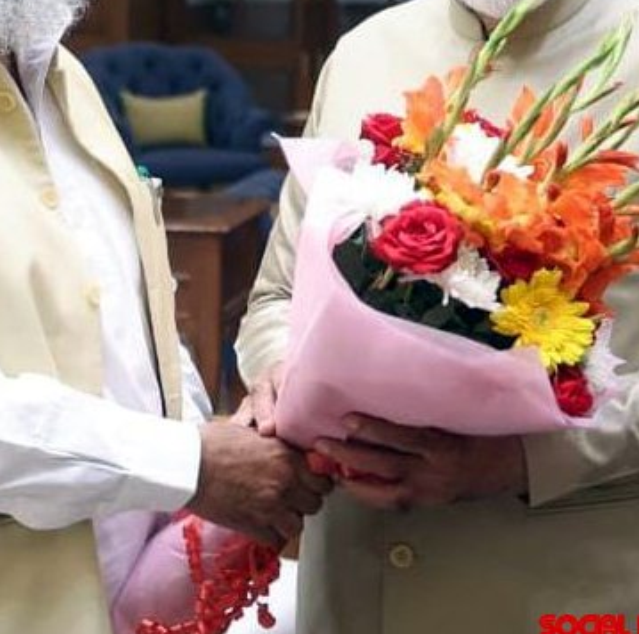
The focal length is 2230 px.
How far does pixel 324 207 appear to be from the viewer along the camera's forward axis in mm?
2034

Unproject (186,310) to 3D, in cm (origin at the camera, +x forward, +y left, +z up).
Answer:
(599, 36, 2)

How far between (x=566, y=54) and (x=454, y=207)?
0.53 m

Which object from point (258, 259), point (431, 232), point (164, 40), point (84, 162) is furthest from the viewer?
point (164, 40)

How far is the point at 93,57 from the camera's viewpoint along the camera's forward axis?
35.2 feet

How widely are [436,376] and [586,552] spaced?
1.59 feet

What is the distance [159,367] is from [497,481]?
371 millimetres

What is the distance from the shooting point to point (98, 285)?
2.18m

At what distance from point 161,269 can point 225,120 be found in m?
8.37

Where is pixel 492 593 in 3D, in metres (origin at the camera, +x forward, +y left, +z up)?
(2.40, -0.18, -0.30)

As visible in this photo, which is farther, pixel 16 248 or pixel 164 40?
pixel 164 40

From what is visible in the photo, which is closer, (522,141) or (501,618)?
(522,141)

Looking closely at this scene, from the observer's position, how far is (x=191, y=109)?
10655 mm

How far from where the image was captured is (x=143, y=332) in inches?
90.8

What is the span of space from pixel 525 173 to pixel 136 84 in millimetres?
8819

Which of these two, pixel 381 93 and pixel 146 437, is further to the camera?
pixel 381 93

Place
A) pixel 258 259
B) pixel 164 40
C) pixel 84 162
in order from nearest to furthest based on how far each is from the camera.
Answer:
pixel 84 162, pixel 258 259, pixel 164 40

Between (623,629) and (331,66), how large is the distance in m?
0.72

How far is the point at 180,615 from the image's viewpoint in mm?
2279

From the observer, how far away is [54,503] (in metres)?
2.02

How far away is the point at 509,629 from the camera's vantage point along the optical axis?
2.40 meters

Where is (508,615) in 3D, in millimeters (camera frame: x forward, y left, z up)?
(2397, -201, -318)

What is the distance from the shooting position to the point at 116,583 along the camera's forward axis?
7.47 feet
